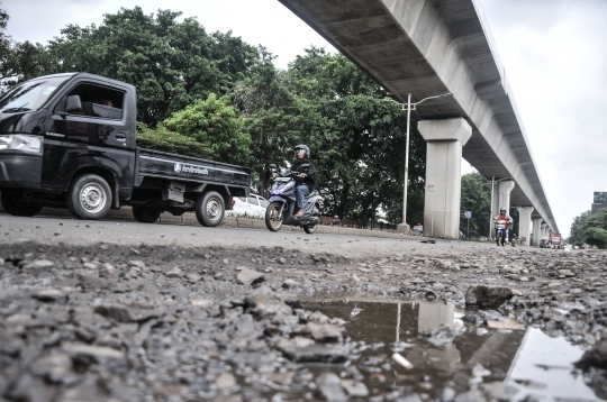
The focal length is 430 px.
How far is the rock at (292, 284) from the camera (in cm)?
321.0
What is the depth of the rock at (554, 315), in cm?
258.1
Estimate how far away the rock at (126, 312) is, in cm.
176.0
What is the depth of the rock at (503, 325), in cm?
238.3
